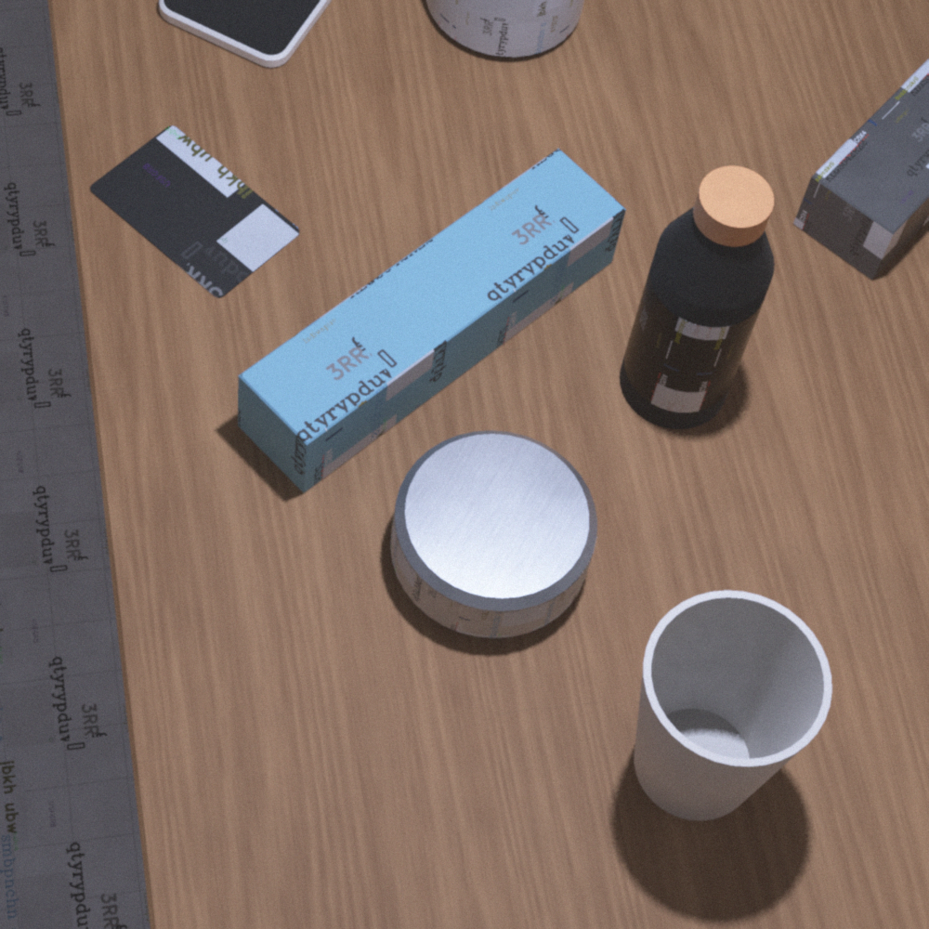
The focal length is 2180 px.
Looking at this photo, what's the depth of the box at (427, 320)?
36.9 in.
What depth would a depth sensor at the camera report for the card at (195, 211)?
39.6 in.
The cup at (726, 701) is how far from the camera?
35.2 in.
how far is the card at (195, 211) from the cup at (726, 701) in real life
13.2 in.
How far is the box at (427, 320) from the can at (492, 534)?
4.0 in.
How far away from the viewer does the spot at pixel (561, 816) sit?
34.7 in.
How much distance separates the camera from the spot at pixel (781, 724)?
34.0 in.
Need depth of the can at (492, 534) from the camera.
35.4 in.
